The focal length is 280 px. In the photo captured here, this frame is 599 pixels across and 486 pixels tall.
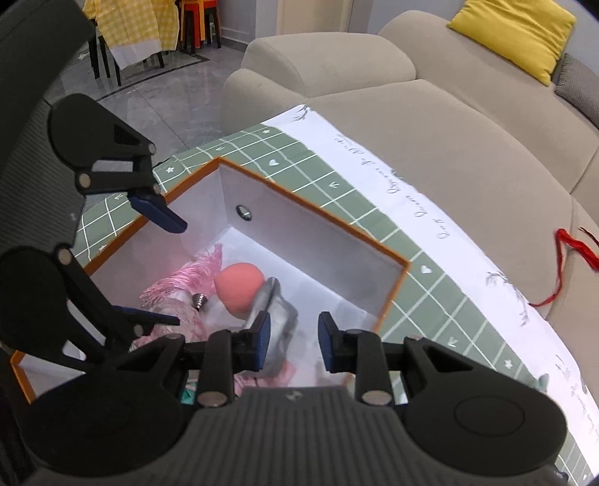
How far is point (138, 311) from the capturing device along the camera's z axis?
13.9cm

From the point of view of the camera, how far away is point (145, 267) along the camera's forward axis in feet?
0.843

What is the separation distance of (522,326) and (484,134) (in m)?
0.576

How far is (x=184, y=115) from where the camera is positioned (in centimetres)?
125.8

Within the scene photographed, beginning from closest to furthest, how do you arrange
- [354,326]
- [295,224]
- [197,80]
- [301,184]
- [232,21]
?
[295,224] < [354,326] < [301,184] < [197,80] < [232,21]

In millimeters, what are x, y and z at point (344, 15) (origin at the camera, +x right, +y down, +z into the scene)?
(474, -2297, 1967)

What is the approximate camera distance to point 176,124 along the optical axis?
1.203 m

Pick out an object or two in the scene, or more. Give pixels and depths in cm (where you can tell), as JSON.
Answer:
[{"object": "red cord", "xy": [584, 252]}, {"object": "beige sofa", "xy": [467, 130], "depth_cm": 61.4}, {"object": "orange-rimmed white box", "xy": [319, 247], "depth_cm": 28.1}, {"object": "yellow cushion", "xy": [516, 34]}, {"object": "salmon-pink ball", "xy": [239, 286], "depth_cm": 26.8}, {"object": "green checked cloth", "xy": [330, 178], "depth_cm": 43.5}]

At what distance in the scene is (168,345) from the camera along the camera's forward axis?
80 mm

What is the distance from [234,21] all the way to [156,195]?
2527 mm

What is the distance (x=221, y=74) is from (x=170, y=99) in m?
0.435

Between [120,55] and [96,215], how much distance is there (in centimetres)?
188.5

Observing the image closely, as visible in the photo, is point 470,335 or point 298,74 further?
point 298,74

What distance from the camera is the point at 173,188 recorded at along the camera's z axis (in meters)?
0.239

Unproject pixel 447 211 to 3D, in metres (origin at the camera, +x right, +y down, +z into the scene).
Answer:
(0.265, -0.070, 0.435)

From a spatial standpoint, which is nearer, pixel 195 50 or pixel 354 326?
pixel 354 326

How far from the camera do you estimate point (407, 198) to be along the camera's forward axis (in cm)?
42.7

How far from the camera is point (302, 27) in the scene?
191.4 cm
